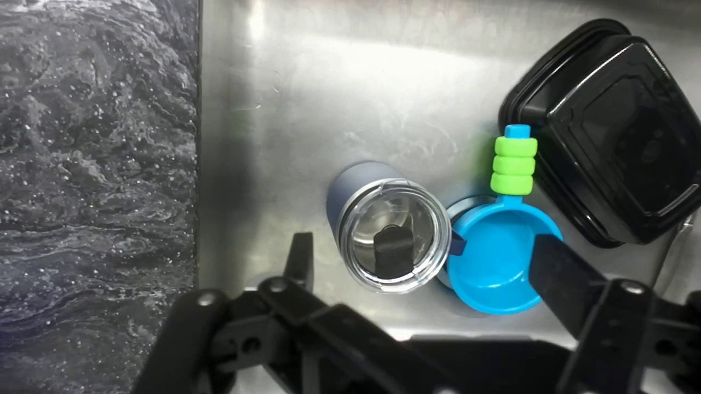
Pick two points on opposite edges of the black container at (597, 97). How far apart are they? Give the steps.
True span ≈ 21.4 cm
Edges: (550, 50), (672, 227)
Span in pixels = sqrt((672 - 550)^2 + (227 - 50)^2) = 215 px
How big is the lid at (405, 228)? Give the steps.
True span ≈ 8.8 cm
Edges: (349, 271), (440, 203)
Span in pixels = sqrt((440 - 349)^2 + (271 - 203)^2) = 114 px
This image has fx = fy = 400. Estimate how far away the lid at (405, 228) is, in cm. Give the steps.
Distance = focal length * true span / span in pixels = 400 * 8.8 / 114 = 30.9 cm
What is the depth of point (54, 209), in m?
0.25
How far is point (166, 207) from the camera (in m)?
0.26
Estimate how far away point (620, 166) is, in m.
0.38
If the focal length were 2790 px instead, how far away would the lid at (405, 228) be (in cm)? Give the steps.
Distance = focal length * true span / span in pixels = 2790 * 8.8 / 114 = 215.4 cm
